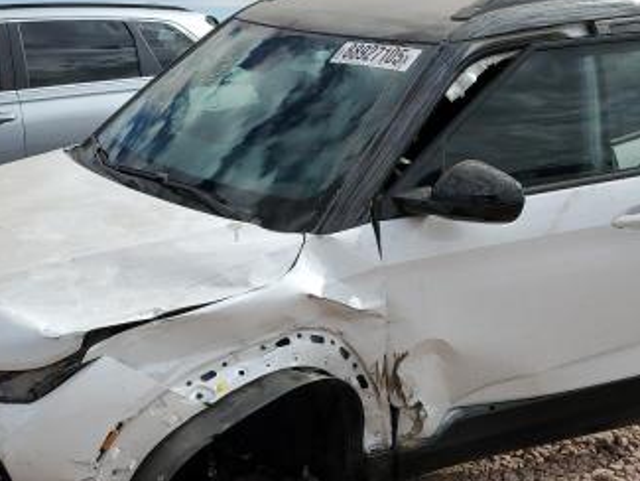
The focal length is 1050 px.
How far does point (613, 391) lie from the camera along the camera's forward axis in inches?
154

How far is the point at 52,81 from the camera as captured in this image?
287 inches

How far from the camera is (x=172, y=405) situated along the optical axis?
289 centimetres

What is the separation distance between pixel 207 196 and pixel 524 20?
1255 mm

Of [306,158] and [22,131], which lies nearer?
[306,158]

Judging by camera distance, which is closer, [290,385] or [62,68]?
[290,385]

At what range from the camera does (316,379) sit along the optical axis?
311 cm

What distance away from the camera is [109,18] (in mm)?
7635

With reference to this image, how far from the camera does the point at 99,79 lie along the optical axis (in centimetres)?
746

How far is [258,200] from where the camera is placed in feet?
11.1

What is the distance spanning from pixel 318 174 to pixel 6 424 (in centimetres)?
124

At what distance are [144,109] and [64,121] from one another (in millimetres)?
3014

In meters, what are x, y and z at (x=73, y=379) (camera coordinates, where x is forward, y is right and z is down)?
(2.77, -0.65, 0.37)

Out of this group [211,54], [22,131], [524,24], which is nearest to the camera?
[524,24]

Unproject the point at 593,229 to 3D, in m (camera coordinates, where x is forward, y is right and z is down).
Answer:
(3.67, 0.95, -0.04)

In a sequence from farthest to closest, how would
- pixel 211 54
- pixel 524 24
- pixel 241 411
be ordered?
pixel 211 54, pixel 524 24, pixel 241 411

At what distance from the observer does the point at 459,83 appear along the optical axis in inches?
138

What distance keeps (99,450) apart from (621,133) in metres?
2.20

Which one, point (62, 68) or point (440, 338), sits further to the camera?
point (62, 68)

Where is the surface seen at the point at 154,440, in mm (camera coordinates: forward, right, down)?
(2880, -455, 550)

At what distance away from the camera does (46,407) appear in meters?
2.75

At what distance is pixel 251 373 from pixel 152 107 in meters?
1.63

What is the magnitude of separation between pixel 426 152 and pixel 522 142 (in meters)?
0.42
